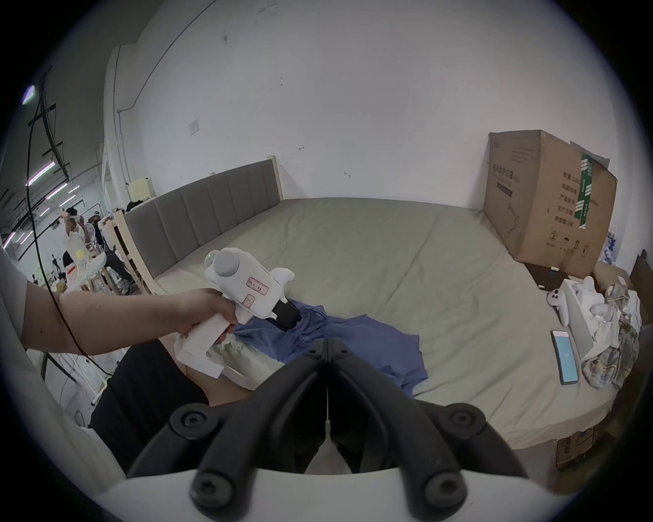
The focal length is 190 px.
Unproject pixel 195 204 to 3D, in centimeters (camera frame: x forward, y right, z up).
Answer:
(88.0, -72.3, 31.7)

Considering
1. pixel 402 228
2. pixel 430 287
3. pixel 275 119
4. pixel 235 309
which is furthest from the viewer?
pixel 275 119

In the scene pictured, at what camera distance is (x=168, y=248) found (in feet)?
2.542

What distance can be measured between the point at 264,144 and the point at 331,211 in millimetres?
910

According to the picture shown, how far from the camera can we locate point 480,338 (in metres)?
0.319

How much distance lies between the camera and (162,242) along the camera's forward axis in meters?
0.737

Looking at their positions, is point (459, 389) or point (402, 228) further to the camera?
point (402, 228)

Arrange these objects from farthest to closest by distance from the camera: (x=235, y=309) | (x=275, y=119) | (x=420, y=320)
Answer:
(x=275, y=119) > (x=420, y=320) > (x=235, y=309)

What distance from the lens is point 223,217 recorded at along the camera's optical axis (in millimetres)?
1069

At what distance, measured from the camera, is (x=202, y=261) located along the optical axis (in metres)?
0.791

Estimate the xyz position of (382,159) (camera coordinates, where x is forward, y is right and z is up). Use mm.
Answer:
(1098, 358, 653)

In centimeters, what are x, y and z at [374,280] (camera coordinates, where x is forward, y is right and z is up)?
(54.0, 13.7, -5.4)

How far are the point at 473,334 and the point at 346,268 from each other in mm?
408

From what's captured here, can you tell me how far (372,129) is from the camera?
1.011 metres

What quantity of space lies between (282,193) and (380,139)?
2.995 ft

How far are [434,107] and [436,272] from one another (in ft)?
3.277

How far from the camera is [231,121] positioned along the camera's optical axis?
1.339 metres

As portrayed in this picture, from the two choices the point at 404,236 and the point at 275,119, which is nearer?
the point at 404,236

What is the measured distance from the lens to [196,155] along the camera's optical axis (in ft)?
5.711

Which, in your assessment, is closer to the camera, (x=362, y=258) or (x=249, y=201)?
(x=362, y=258)

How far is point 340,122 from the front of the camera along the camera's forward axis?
105.9 centimetres

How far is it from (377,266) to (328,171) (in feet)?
3.215

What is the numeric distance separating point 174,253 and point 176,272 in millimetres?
144
